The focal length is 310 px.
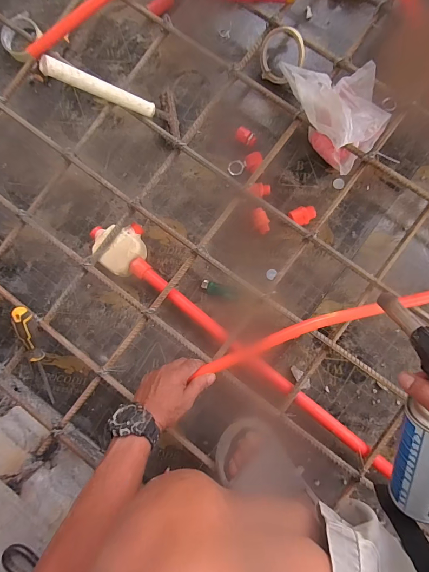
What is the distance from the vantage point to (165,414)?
0.467m

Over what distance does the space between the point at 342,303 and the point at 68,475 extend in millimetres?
637

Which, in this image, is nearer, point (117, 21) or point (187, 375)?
point (187, 375)

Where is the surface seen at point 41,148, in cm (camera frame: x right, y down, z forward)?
(-38.3, -30.6, 71.1)

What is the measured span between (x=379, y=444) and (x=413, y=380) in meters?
0.277

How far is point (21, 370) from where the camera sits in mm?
667

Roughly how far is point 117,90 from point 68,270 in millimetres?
364

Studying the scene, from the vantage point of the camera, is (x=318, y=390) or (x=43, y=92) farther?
(x=43, y=92)

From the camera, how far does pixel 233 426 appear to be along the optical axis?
552 millimetres

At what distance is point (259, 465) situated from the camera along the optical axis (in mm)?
509

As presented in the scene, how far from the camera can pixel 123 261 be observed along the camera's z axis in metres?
0.621

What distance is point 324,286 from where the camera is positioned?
24.69 inches

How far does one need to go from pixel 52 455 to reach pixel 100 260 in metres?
0.403

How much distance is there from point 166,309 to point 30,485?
37.3 centimetres

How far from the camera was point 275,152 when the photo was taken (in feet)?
2.008

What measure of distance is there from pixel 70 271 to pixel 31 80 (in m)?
0.442

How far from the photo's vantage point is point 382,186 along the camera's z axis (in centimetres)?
62.5

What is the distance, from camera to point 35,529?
0.458m

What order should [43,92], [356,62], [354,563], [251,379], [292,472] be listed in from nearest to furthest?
1. [354,563]
2. [292,472]
3. [251,379]
4. [356,62]
5. [43,92]

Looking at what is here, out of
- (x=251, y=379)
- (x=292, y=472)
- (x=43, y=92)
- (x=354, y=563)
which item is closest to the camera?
(x=354, y=563)

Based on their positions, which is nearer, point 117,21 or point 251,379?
point 251,379

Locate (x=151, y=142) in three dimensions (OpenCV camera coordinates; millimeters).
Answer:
(-135, -308, 683)

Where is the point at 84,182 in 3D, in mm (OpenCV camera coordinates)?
(-282, -224, 692)
